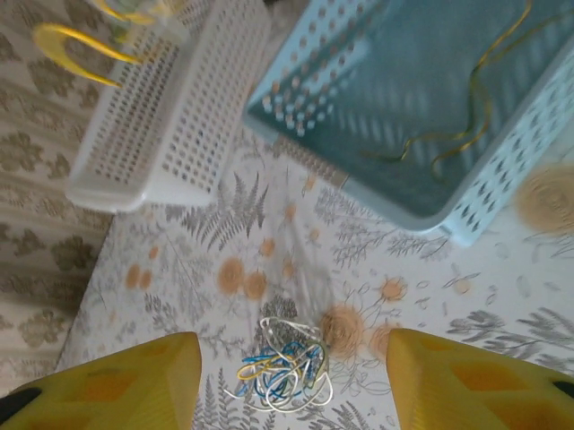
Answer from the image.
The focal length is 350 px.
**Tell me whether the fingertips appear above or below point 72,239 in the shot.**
The fingertips appear below point 72,239 in the shot.

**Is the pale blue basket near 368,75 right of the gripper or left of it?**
My answer: right.

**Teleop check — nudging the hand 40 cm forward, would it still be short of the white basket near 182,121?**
no

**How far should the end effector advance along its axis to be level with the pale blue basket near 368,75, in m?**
0.292 m along the approach axis.

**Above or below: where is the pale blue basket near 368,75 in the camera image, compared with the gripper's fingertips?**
In the camera image, the pale blue basket near 368,75 is above the gripper's fingertips.

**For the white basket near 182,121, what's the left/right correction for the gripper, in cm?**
Roughly 10.9 cm to the left for the white basket near 182,121.

